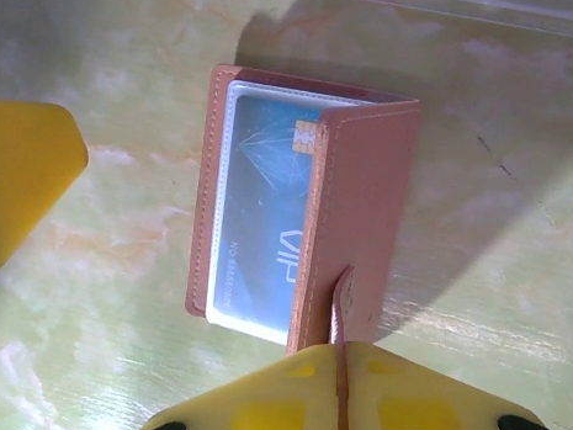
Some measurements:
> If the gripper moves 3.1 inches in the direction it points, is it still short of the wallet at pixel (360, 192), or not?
No.
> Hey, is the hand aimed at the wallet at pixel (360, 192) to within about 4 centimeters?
Yes.
